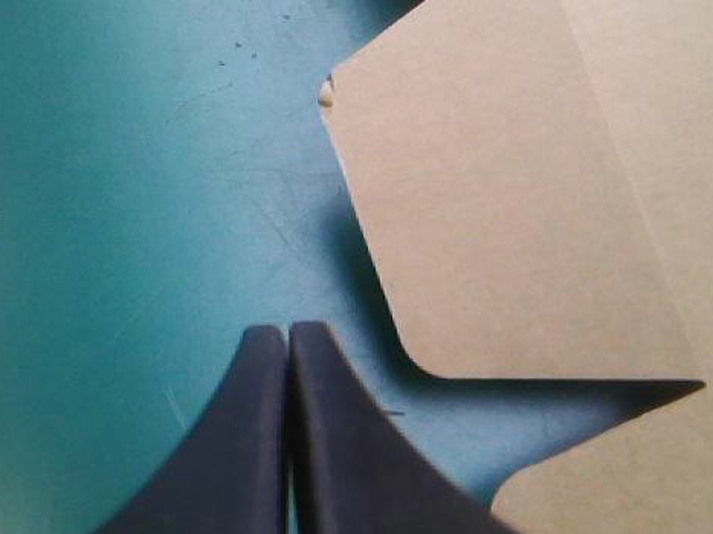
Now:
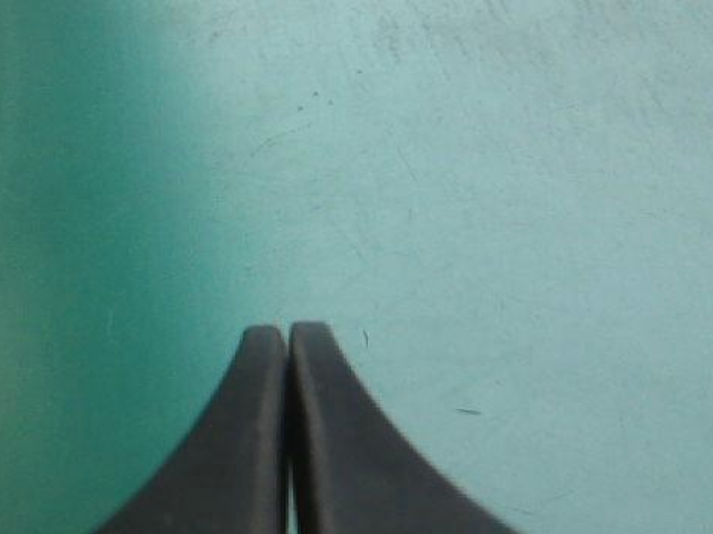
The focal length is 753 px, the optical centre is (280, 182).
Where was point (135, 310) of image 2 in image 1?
[44, 308]
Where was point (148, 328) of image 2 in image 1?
[60, 329]
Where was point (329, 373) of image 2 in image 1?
on the gripper
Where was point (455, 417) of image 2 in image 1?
hidden
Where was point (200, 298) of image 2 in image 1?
[115, 293]
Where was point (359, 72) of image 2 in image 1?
[286, 18]
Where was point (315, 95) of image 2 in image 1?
[237, 47]
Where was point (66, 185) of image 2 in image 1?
out of view
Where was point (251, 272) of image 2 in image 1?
[169, 261]
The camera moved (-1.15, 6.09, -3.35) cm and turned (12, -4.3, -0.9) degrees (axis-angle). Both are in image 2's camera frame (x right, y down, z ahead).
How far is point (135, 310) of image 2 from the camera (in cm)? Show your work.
Match in image 1: (44, 308)
Lens distortion: small
Corrected for the turn = (44, 308) rotated by (-12, 4.3, 0.9) degrees = (90, 470)
Shift in y = 470 - 310 = 160 px
Pixels from centre = 470 - 182 = 288 px
Depth = (focal length · move down - pixels from centre · move ahead) / shift = (753 · 6.09 - 288 · (-3.35)) / 160 = (4585.77 - (-964.8)) / 160 = 5550.57 / 160 = 34.7 cm
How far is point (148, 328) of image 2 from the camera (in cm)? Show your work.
Match in image 1: (60, 329)
Lens distortion: small
Corrected for the turn = (60, 329) rotated by (-12, 4.3, 0.9) degrees = (104, 494)
Shift in y = 494 - 328 = 166 px
Pixels from centre = 494 - 182 = 312 px
Depth = (focal length · move down - pixels from centre · move ahead) / shift = (753 · 6.09 - 312 · (-3.35)) / 166 = (4585.77 - (-1045.2)) / 166 = 5630.97 / 166 = 33.9 cm
